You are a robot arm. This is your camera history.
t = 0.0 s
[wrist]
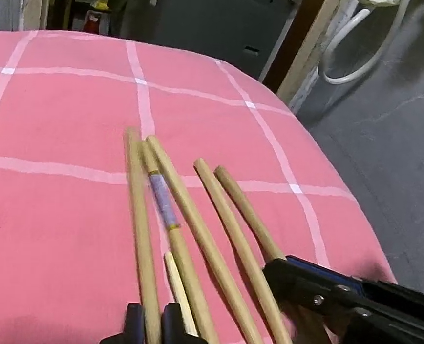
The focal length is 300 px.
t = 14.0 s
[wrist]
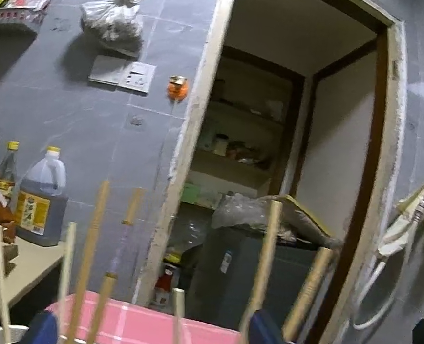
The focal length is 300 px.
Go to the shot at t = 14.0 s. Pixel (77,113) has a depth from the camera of 77.0 cm.
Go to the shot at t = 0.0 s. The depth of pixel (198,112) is 24.2 cm.
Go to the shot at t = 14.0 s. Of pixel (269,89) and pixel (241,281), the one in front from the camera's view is pixel (241,281).
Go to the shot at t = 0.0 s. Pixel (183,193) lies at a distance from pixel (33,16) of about 60.5 cm.
